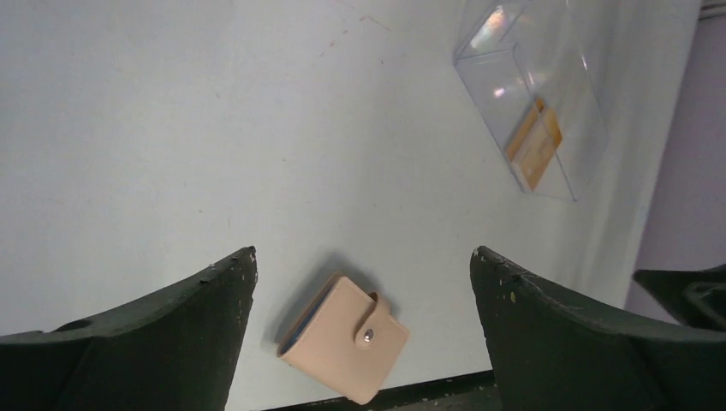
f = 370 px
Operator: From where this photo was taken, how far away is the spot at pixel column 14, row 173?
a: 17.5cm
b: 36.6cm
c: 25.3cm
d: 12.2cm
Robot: a
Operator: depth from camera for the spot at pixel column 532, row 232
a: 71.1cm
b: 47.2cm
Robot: b
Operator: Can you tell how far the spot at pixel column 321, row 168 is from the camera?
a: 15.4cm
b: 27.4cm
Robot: b
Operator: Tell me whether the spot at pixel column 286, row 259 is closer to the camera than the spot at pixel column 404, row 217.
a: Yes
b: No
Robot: a
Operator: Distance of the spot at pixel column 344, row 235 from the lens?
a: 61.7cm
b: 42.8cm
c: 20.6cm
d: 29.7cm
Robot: d
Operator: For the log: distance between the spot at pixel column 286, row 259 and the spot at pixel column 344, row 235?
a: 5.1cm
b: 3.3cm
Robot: a
